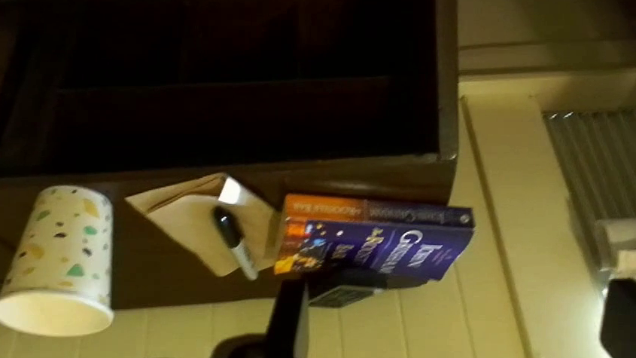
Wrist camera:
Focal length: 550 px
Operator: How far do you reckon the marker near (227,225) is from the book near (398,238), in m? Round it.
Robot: approx. 0.16 m
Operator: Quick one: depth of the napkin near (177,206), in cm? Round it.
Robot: approx. 50 cm
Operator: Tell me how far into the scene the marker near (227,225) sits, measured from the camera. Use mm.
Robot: approx. 520 mm
